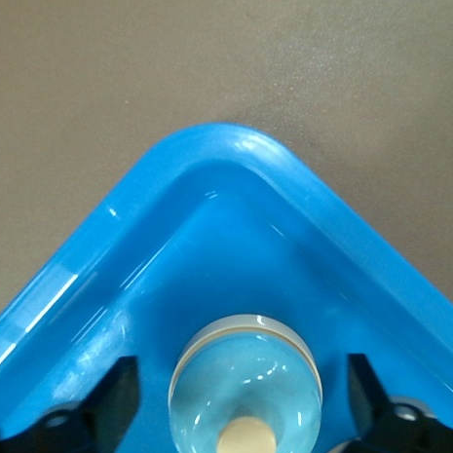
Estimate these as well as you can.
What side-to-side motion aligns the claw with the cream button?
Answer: 0.4 centimeters right
